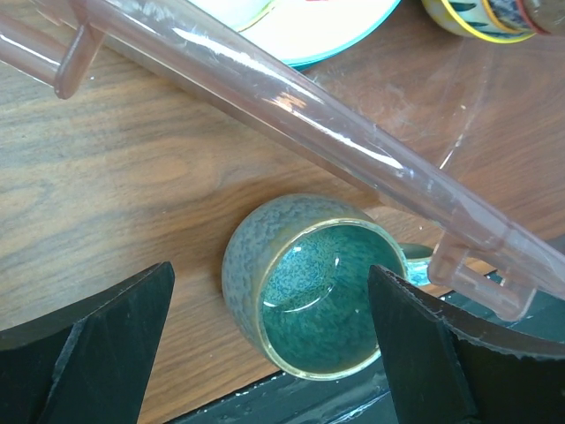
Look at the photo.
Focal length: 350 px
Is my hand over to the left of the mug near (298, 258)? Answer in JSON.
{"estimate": true}
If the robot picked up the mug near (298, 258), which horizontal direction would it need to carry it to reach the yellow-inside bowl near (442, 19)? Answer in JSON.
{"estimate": "right"}
